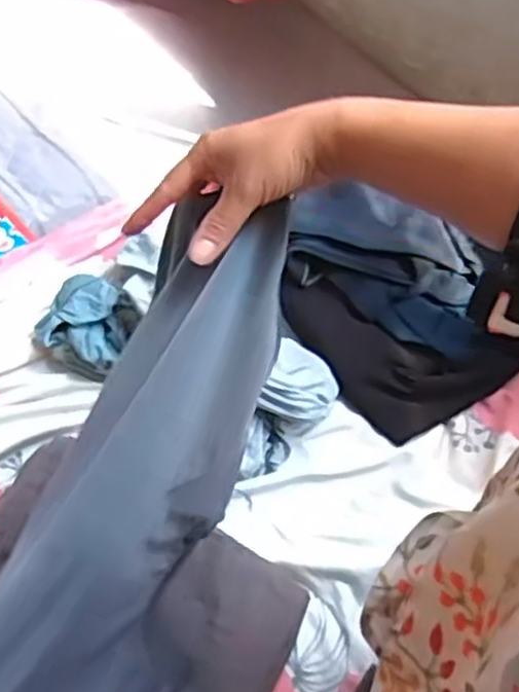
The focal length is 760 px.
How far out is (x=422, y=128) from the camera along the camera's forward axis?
1.402ft

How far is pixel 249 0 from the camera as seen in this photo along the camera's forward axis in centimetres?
113.0

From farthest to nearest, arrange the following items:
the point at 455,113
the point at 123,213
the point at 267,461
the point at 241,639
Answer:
the point at 123,213
the point at 267,461
the point at 241,639
the point at 455,113

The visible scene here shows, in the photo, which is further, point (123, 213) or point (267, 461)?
point (123, 213)

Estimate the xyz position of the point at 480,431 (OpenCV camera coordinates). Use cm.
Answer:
(24.6, 9.3, 88.5)

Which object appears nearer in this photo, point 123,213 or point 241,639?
point 241,639

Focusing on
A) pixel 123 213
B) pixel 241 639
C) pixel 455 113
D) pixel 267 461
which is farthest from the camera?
pixel 123 213

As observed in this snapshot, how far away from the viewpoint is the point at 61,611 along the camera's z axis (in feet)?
1.630

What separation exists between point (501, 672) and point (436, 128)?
0.899ft

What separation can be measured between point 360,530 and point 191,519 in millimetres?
262

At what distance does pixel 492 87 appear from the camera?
3.484 ft

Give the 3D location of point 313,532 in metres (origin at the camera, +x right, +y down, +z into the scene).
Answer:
(0.056, 0.197, 0.836)

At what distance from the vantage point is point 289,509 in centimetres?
84.7

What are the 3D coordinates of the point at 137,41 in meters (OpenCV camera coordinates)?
(-0.201, -0.498, 1.201)

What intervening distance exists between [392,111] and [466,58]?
737 mm

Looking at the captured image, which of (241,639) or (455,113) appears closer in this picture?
(455,113)

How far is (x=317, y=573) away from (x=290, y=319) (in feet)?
0.916

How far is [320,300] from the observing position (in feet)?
2.974

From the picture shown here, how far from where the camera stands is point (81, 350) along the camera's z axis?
85.8 centimetres

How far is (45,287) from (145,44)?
19.39 inches

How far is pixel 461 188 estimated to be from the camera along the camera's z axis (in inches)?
16.72

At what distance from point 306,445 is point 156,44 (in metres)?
0.717

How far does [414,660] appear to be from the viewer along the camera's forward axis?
378mm
